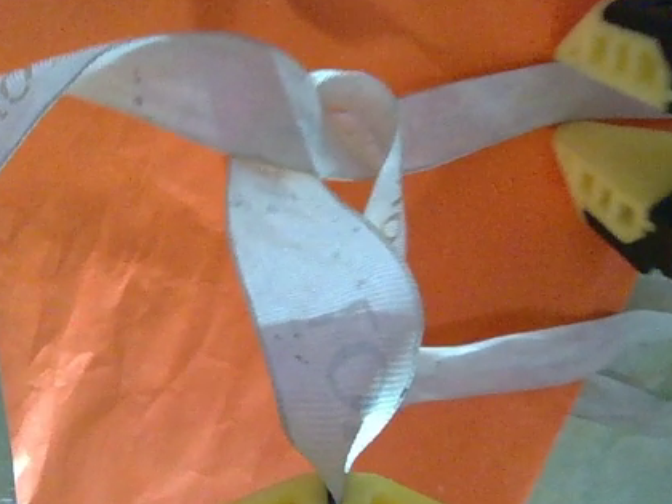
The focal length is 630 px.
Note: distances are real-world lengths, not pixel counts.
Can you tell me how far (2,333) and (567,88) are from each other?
0.197 meters

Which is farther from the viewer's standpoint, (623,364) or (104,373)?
(623,364)

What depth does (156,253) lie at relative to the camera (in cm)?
18.5

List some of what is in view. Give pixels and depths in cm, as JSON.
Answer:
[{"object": "cream-white ribbon", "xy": [320, 276], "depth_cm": 11.1}]

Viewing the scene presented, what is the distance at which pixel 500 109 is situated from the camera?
0.216 meters

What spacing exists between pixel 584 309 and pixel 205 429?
0.491ft

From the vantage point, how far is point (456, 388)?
9.01 inches

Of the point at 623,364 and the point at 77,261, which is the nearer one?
the point at 77,261

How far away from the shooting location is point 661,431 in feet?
1.009

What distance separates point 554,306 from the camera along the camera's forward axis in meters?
0.238

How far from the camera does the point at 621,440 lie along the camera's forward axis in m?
0.299

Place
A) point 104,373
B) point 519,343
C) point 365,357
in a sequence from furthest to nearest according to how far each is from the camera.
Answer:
point 519,343 → point 104,373 → point 365,357

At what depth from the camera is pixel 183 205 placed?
18.4 cm

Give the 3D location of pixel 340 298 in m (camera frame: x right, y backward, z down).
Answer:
(0.001, -0.109, 0.008)

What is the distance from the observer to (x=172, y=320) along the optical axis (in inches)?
7.55

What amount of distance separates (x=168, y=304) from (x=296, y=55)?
0.277 feet

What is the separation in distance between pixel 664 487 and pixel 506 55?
0.238m

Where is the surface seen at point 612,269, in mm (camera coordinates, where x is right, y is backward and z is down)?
(107, -244, 7)
